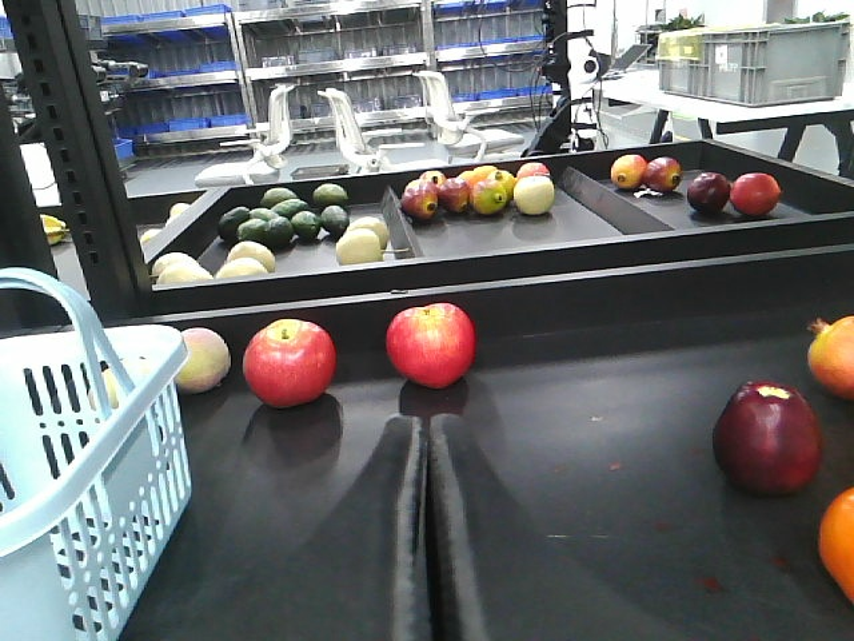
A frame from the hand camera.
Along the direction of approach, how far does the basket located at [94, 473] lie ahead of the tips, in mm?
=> 224mm
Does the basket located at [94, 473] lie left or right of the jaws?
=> left
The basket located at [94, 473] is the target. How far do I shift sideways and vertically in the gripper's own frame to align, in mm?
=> 187mm left and 160mm down
